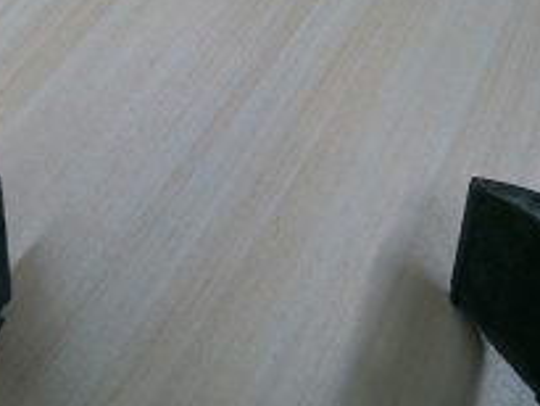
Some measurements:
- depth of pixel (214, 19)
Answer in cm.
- Approximately 13.2 centimetres.
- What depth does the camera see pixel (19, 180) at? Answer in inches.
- Approximately 4.3 inches.
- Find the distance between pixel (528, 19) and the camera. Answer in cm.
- Approximately 14.4 centimetres.
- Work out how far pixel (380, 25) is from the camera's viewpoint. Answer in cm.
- Approximately 13.7 centimetres.
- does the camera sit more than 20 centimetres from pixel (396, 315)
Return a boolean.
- False
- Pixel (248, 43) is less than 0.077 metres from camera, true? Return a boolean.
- False
